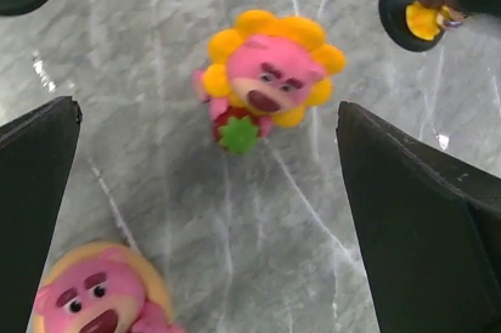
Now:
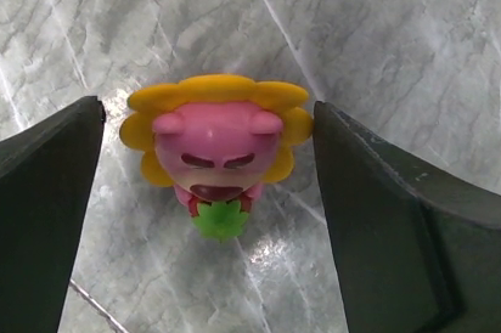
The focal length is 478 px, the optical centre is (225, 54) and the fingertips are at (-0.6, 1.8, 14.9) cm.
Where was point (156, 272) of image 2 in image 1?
[158, 174]
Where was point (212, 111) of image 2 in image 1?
[290, 45]
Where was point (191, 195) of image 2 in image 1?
[230, 106]
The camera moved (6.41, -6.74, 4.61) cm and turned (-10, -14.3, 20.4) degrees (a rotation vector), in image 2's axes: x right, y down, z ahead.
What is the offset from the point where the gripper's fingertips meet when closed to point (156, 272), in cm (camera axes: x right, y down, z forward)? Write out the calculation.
In image 1: (158, 174)
Lens distortion: small
Corrected for the turn = (158, 174) rotated by (10, 14.3, -20.4) degrees = (306, 84)
Shift in y = 84 - 272 = -188 px
Pixels from centre = 84 - 54 = 30 px
Depth = (focal length × move down - pixels from centre × move ahead) / shift = (478 × (-6.74) - 30 × 4.61) / (-188) = (-3221.72 - 138.3) / (-188) = -3360.02 / (-188) = 17.9 cm
Right of the camera = (x - centre x) × depth / focal length = (156 - 225) × 17.9 / 478 = -2.6 cm
Down from the camera = (y - centre y) × depth / focal length = (272 - 54) × 17.9 / 478 = 8.2 cm
From the fingertips = (right, down, depth) - fingertips = (-2.6, 8.2, 17.9) - (-0.6, 1.8, 14.9) = (-2.0, 6.4, 3.0) cm
Would the fingertips close on that exact spot? no
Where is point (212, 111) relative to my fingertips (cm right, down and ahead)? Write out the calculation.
In image 1: (290, 45)
Lens distortion: small
Corrected for the turn = (290, 45) rotated by (10, 14.3, -20.4) degrees = (396, -89)
Shift in y = -89 - 111 = -200 px
Pixels from centre = -89 - 54 = -143 px
Depth = (focal length × move down - pixels from centre × move ahead) / shift = (478 × (-6.74) - (-143) × 4.61) / (-200) = (-3221.72 - (-659.23)) / (-200) = -2562.49 / (-200) = 12.8 cm
Right of the camera = (x - centre x) × depth / focal length = (212 - 225) × 12.8 / 478 = -0.3 cm
Down from the camera = (y - centre y) × depth / focal length = (111 - 54) × 12.8 / 478 = 1.5 cm
From the fingertips = (right, down, depth) - fingertips = (-0.3, 1.5, 12.8) - (-0.6, 1.8, 14.9) = (0.3, -0.3, -2.1) cm
Would the fingertips close on that exact spot? maybe
